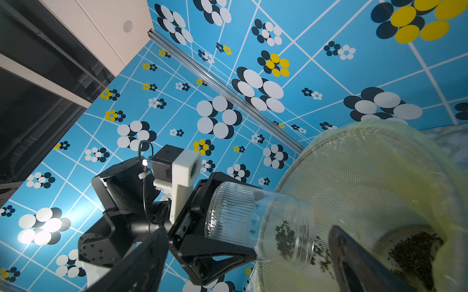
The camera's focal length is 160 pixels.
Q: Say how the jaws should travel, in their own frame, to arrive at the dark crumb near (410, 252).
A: Move 12.9in to the right, 9.4in down and 5.4in forward.
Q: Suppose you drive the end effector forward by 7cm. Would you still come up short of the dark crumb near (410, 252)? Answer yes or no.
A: Yes
